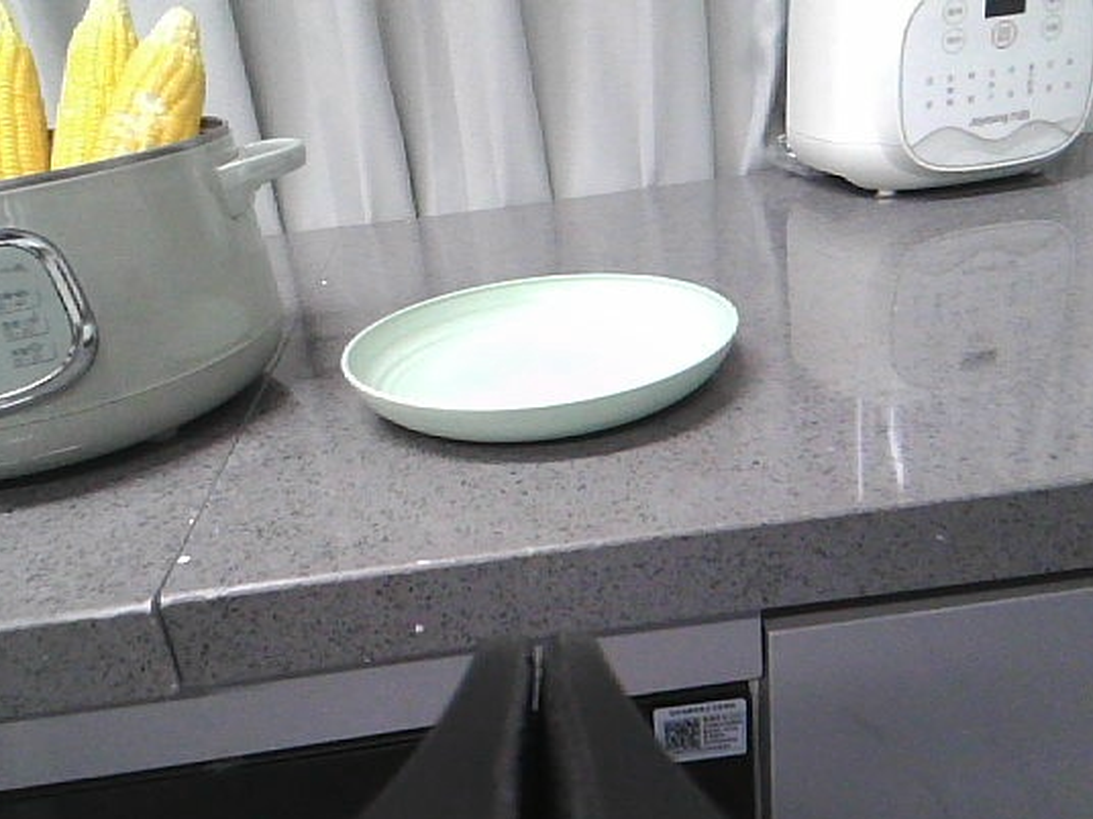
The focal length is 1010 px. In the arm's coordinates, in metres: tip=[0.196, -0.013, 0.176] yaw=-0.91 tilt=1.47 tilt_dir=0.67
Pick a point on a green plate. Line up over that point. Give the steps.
Green plate: pixel (543, 357)
Going straight down, the gripper lands: below the picture
Gap right in the picture ≈ -0.003 m
Gap up in the picture ≈ 0.413 m
Picture right, in the arm's axes = (cos(yaw), sin(yaw)) = (cos(-0.91), sin(-0.91)) = (0.614, -0.790)
Picture up, in the arm's axes = (-sin(yaw), cos(yaw)) = (0.790, 0.614)
Move = gap right · picture right + gap up · picture up = -0.003 · (0.614, -0.790) + 0.413 · (0.790, 0.614) = (0.324, 0.256) m
New position = tip + move = (0.196, -0.013) + (0.324, 0.256) = (0.520, 0.243) m
Length of the move = √(0.324² + 0.256²) = 0.413 m
Lined up to begin with (within 0.02 m)? 0.413 ≥ 0.02, so no
